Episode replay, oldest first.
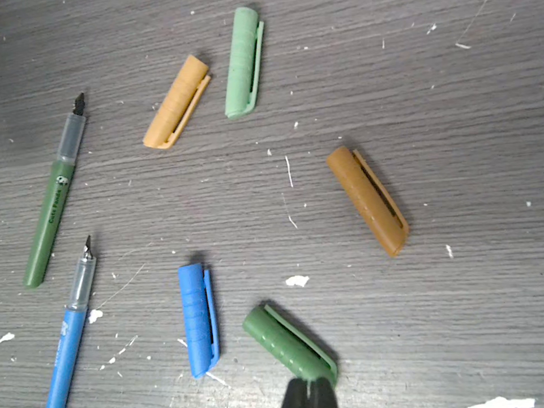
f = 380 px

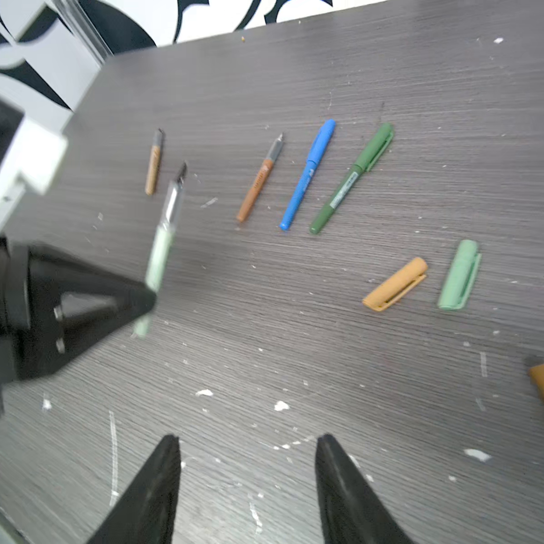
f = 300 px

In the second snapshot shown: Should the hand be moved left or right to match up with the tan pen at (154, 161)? Going by the photo, left.
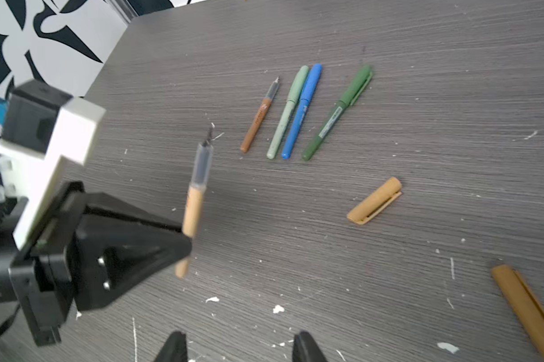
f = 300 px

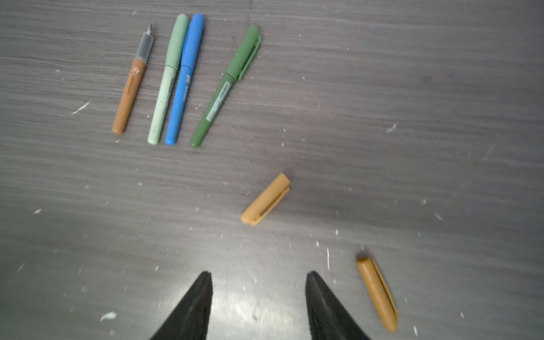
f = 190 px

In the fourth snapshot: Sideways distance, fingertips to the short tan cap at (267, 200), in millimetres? 9 mm to the right, more or less.
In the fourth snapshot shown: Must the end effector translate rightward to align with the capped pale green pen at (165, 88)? no
